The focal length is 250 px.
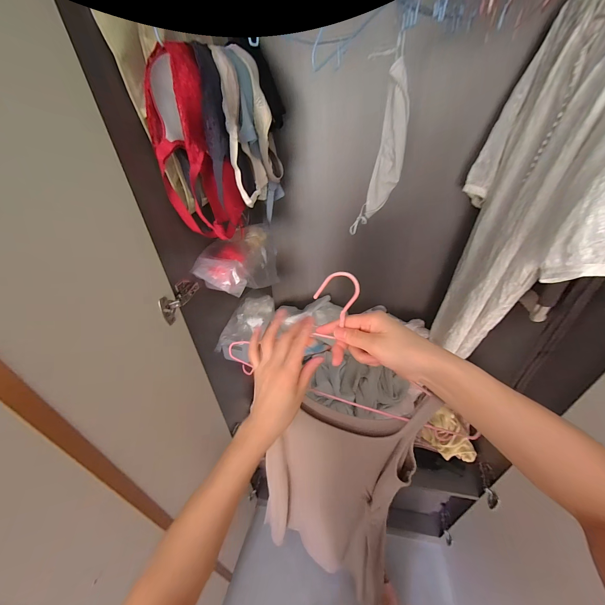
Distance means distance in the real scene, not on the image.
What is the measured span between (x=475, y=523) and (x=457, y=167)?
1.124 metres

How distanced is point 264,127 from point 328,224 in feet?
1.614

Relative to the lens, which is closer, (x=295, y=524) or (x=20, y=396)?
(x=20, y=396)

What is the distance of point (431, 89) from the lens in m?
0.745

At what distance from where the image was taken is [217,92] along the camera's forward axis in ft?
1.467

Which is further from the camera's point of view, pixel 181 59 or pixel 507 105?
pixel 507 105

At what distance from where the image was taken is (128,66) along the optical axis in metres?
0.369

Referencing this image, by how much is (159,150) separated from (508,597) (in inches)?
51.82

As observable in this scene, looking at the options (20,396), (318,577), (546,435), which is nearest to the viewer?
(546,435)

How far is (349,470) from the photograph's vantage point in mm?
884

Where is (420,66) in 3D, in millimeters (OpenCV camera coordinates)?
(331, -665, 715)

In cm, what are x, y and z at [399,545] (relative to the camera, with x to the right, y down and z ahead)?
(40.9, 102.1, 106.5)

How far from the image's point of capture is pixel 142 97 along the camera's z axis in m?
0.399

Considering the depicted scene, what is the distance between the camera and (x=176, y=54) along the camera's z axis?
0.386 m

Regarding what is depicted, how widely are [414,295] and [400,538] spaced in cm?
103.0

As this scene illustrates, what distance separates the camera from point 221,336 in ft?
2.362

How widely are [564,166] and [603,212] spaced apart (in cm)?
15.6

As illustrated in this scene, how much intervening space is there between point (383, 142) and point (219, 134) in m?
0.294

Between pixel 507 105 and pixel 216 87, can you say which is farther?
pixel 507 105

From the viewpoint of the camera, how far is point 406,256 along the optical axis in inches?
39.95

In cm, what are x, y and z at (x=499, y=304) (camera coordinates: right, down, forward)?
(50.8, 0.6, 65.3)

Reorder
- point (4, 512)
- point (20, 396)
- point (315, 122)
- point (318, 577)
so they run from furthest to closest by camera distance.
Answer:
1. point (318, 577)
2. point (315, 122)
3. point (4, 512)
4. point (20, 396)

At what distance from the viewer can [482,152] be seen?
28.17 inches
